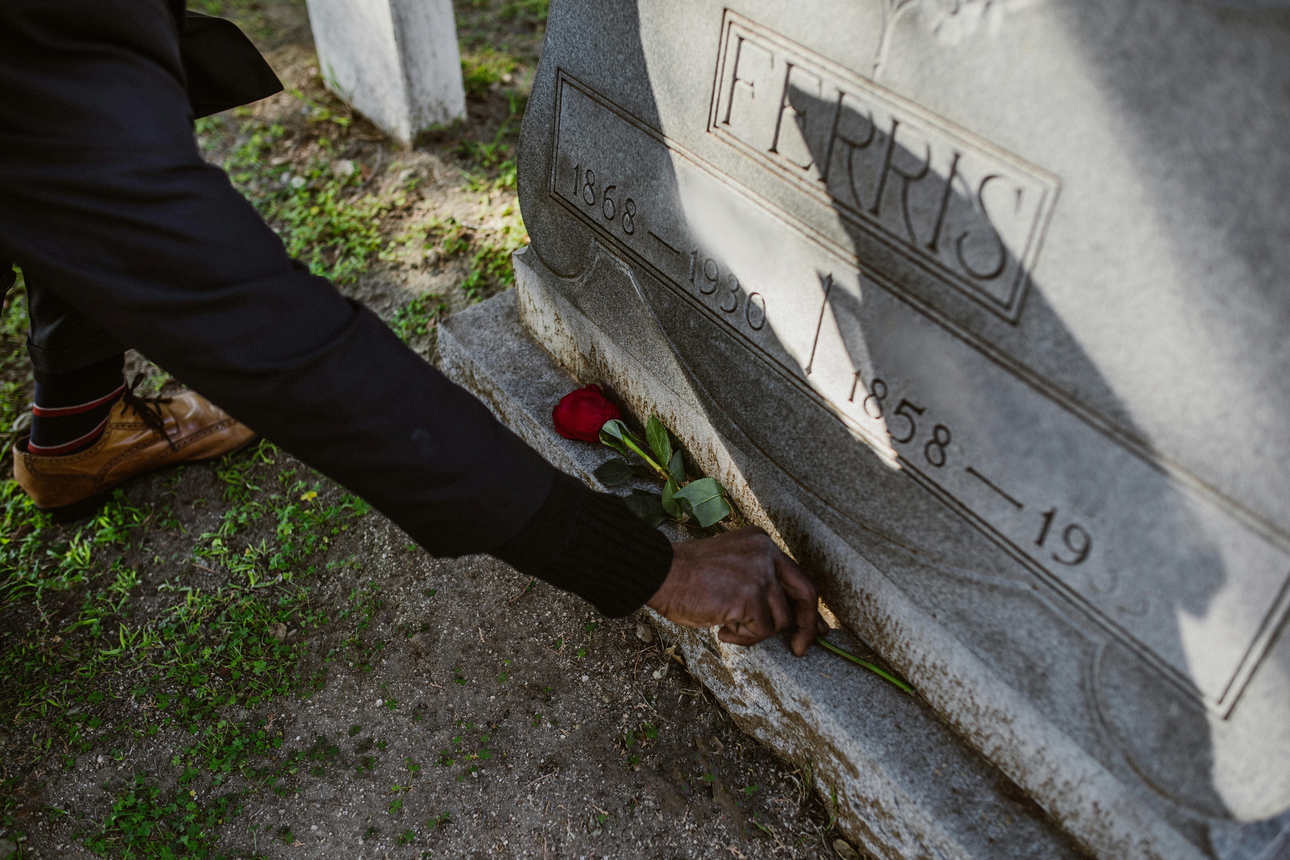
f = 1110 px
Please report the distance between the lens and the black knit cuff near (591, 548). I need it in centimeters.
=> Maybe 78.8 cm.
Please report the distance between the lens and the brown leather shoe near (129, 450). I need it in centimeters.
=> Maybe 122.4 cm.
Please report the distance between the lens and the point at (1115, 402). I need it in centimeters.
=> Maybe 66.8 cm.
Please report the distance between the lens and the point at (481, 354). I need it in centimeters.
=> Maybe 117.9 cm.
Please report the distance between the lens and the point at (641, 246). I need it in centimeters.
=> Maybe 98.4 cm.
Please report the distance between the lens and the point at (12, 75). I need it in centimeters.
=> Maybe 65.5 cm.
